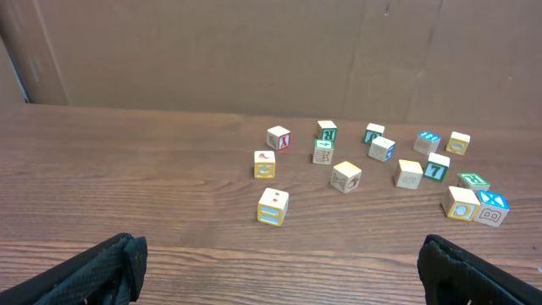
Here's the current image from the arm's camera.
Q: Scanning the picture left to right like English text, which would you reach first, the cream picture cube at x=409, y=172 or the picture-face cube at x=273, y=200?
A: The picture-face cube.
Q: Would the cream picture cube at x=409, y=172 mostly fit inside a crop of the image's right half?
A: Yes.
